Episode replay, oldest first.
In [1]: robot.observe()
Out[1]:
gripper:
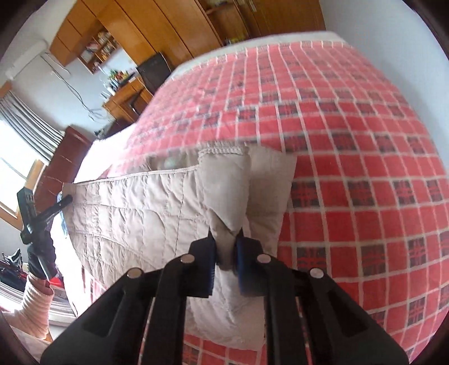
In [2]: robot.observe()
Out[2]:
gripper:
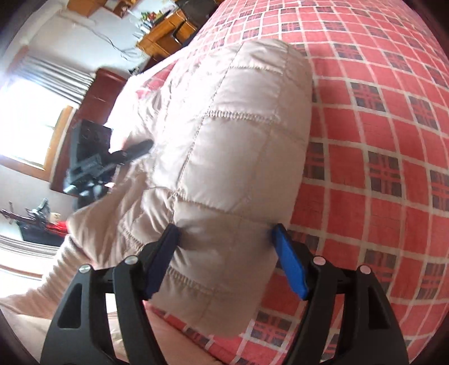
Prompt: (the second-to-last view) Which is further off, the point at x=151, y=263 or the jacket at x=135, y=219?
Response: the jacket at x=135, y=219

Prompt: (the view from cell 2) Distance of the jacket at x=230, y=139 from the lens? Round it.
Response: roughly 12 centimeters

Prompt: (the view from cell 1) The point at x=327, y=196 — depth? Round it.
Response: roughly 23 centimeters

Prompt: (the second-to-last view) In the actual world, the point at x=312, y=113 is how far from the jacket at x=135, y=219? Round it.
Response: roughly 39 centimeters

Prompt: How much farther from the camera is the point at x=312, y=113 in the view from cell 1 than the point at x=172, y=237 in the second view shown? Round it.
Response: 20 centimeters

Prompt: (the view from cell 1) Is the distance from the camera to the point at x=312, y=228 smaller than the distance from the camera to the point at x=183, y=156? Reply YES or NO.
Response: YES

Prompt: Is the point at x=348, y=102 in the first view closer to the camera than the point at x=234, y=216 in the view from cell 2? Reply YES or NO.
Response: NO

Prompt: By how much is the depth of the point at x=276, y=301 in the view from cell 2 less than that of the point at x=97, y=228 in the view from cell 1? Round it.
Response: 11 centimeters

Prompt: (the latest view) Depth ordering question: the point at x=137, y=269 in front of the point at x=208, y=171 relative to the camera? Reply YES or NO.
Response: YES

